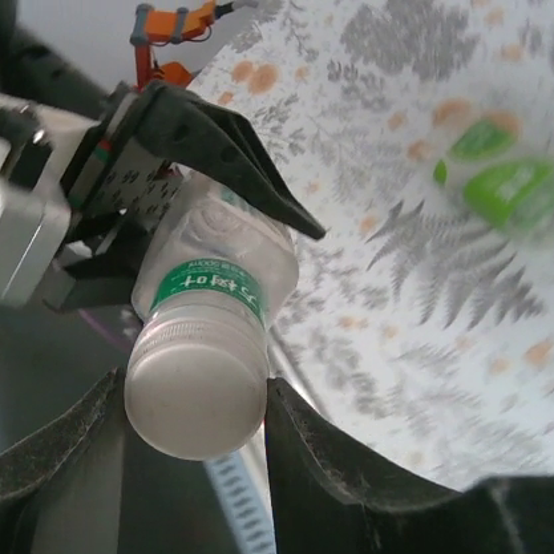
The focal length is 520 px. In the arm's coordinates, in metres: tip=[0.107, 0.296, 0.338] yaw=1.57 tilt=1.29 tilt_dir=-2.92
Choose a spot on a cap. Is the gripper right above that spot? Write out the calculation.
Cap: at (197, 366)
Spot straight below the gripper: (198, 383)
Gap right in the image ≈ 0.011 m
Gap up in the image ≈ 0.001 m
Image right, in the arm's axes = (cos(yaw), sin(yaw)) = (cos(1.57), sin(1.57)) = (0.001, 1.000)
Image up, in the arm's axes = (-sin(yaw), cos(yaw)) = (-1.000, 0.001)
Move = gap right * image right + gap up * image up = 0.011 * (0.001, 1.000) + 0.001 * (-1.000, 0.001) = (-0.001, 0.011) m
Goal = tip + move = (0.107, 0.296) + (-0.001, 0.011) = (0.106, 0.307) m
Length of the move = sqrt((-0.001)^2 + 0.011^2) = 0.011 m
Lined up (within 0.02 m)? 0.011 < 0.02, so yes
